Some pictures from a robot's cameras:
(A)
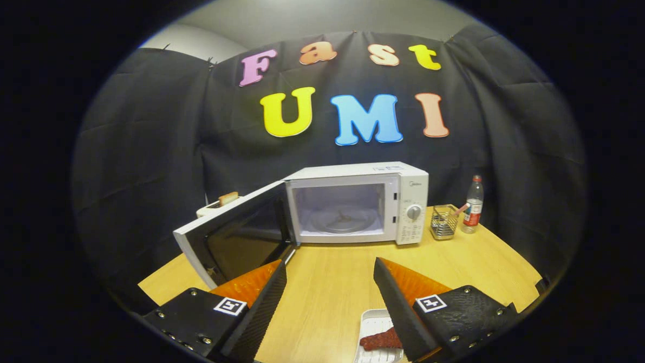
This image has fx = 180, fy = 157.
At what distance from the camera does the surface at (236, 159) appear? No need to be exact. 0.92 m
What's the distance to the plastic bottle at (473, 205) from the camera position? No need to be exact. 0.40 m
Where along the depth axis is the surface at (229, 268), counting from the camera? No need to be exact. 0.22 m
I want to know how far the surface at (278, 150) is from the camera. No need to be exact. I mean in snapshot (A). 0.90 m
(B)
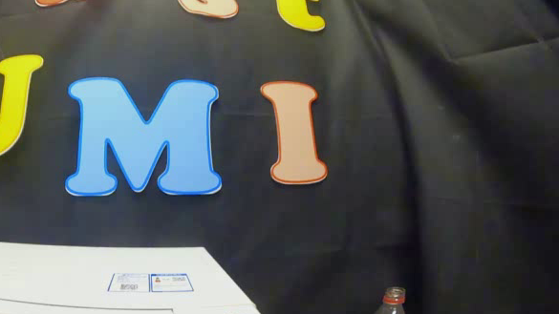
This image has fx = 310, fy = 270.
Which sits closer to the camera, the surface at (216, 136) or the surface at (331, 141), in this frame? the surface at (216, 136)
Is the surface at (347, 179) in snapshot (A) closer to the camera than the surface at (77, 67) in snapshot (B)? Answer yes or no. yes
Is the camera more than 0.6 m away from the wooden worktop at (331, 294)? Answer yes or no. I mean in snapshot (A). no
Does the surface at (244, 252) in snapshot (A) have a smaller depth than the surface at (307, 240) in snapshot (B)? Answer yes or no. yes
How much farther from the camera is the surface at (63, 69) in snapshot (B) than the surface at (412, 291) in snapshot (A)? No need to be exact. 0.50 m
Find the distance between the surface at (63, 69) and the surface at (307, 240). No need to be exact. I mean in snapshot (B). 0.73 m
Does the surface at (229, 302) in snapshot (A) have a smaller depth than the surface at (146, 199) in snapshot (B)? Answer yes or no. yes
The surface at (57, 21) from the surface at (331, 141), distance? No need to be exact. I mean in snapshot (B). 0.78 m
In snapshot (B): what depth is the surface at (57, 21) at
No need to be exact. 0.59 m
